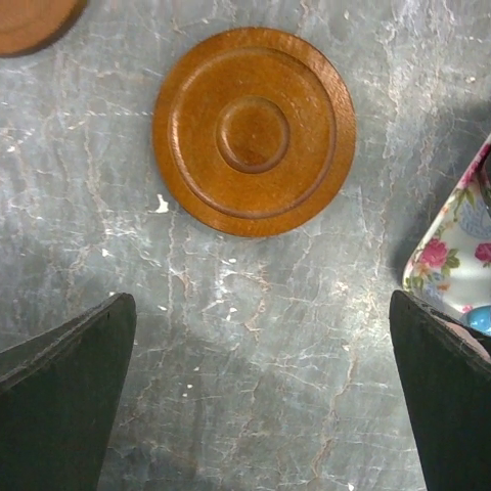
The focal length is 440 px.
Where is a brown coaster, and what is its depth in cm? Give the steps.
Position in the image: (254, 115)
Opposite edges: (254, 28), (254, 235)
Apparent size = 235 - 28 = 207 px
Real size ≈ 10.7 cm
Depth = focal length × real size / apparent size = 440 × 10.7 / 207 = 22.7 cm
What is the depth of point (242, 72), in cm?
23.0
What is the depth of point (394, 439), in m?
0.291
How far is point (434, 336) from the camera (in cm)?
10.9
